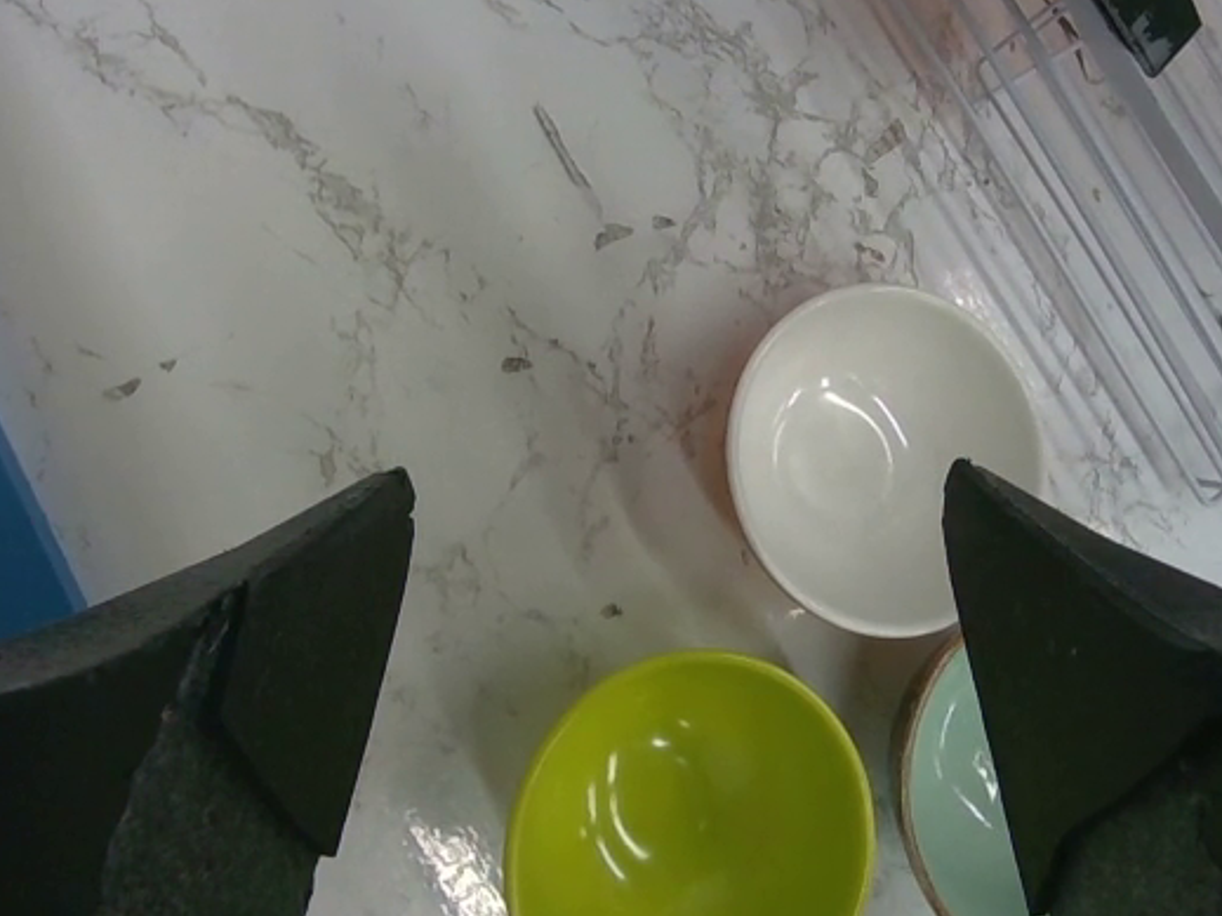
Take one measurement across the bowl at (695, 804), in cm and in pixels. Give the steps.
True size: about 10.7 cm
Opposite edges: (519, 794), (869, 794)
Size in pixels = 869 - 519 = 350 px
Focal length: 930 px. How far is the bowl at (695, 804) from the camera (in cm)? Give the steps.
Depth = focal length * true size / size in pixels = 930 * 10.7 / 350 = 28.4 cm
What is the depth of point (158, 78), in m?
0.316
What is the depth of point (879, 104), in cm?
39.1
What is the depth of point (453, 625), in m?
0.312
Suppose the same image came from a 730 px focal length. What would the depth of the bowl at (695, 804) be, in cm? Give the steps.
Depth = focal length * true size / size in pixels = 730 * 10.7 / 350 = 22.3 cm
